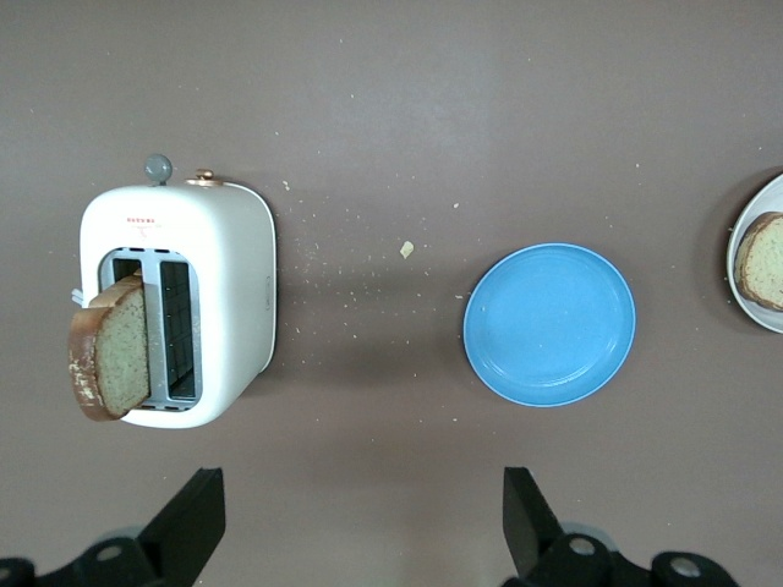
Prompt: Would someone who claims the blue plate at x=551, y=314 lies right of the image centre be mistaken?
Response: no

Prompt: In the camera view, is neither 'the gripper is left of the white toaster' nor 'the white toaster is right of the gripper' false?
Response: no

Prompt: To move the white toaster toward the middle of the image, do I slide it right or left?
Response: right

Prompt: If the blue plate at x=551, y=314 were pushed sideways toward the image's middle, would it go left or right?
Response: left

